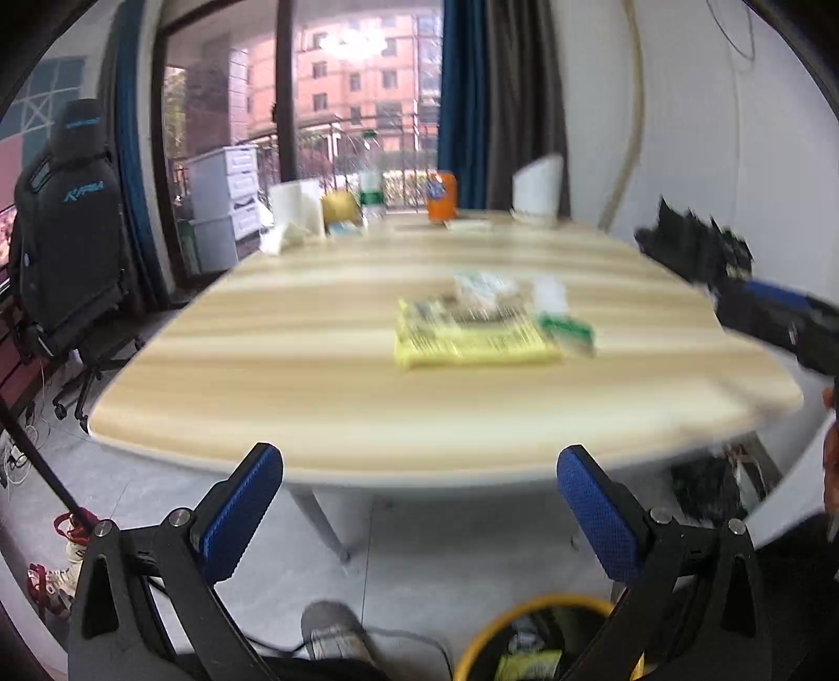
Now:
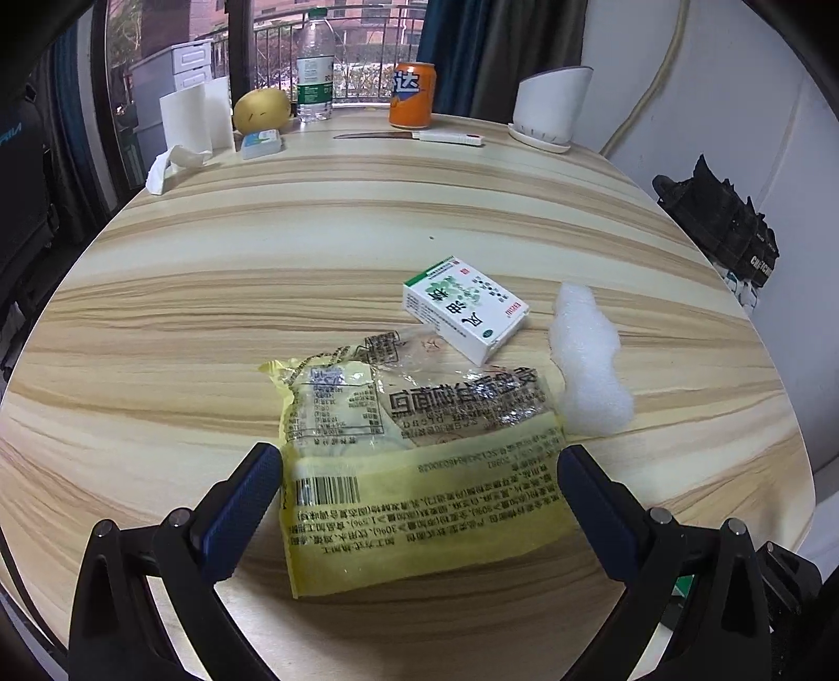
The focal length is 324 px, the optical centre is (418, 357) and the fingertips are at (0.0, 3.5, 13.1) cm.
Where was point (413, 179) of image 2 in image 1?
[453, 251]
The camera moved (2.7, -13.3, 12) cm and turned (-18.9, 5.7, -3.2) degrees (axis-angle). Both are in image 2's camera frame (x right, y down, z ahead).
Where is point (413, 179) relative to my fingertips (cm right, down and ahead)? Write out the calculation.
Same point in image 1: (453, 251)
Lens distortion: too large to triangulate
Estimated depth ≈ 27.6 cm
Right of the camera ≈ -0.4 cm
Down from the camera ≈ -17.0 cm
From the fingertips = (right, down, depth) - fingertips = (-0.4, -17.0, 27.6) - (0.0, 3.5, 13.1) = (-0.4, -20.5, 14.5) cm
Between the fingers? no
